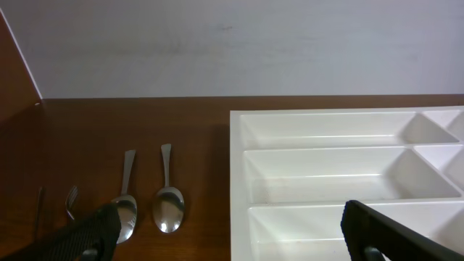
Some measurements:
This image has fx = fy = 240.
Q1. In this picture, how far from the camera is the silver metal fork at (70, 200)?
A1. About 32.5 cm from the camera.

